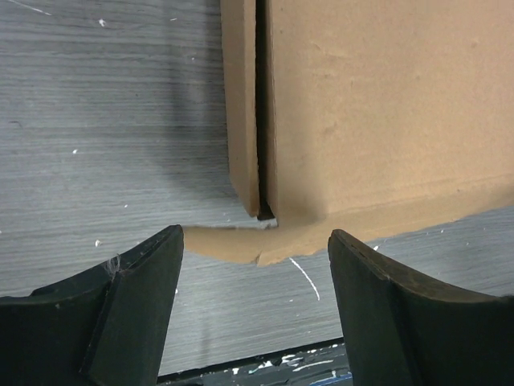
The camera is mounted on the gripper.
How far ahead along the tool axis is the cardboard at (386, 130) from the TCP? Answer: around 42 millimetres
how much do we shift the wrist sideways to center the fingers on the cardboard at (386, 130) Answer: 67 millimetres right
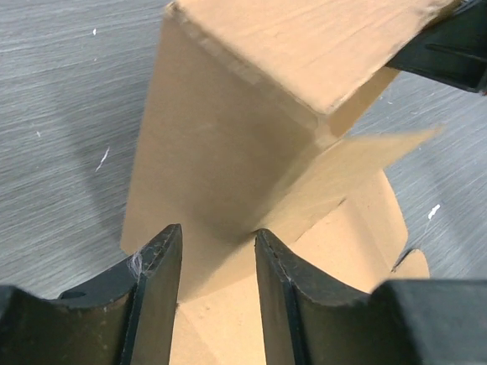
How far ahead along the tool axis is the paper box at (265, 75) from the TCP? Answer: around 10 millimetres
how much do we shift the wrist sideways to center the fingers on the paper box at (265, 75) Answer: 16 millimetres right
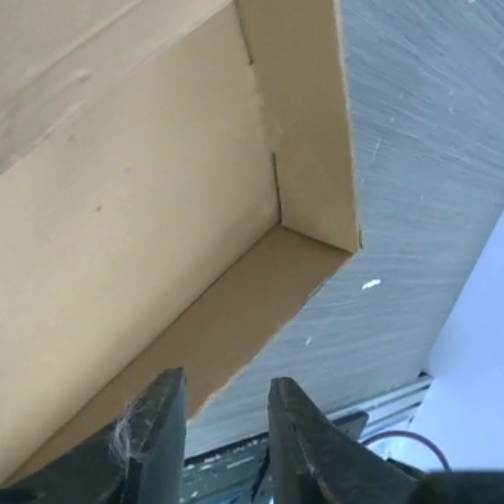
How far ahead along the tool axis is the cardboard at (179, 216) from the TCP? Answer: around 166 millimetres
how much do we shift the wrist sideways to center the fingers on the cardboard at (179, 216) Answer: 26 millimetres left
